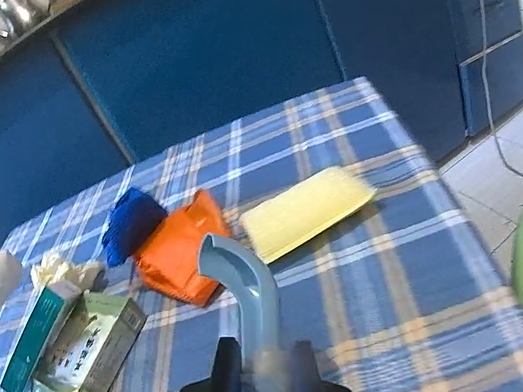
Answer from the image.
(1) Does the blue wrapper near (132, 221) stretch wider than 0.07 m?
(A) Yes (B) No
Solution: (B)
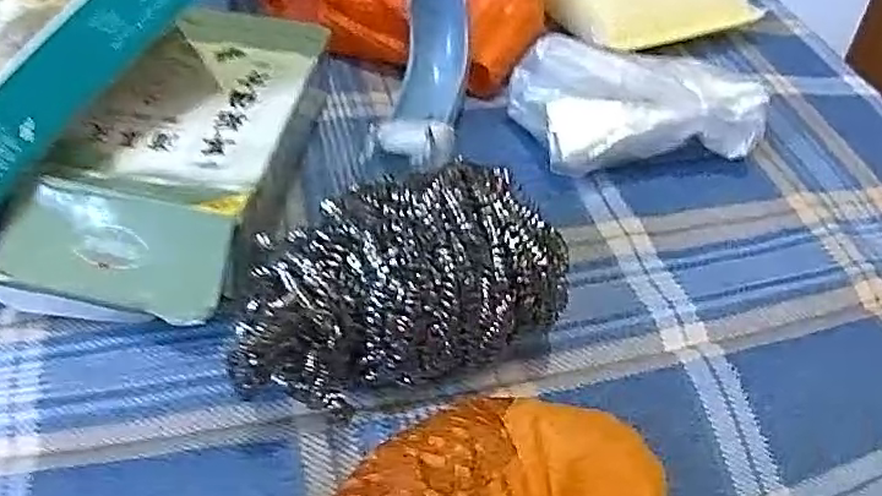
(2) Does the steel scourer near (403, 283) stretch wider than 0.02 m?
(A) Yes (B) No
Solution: (A)
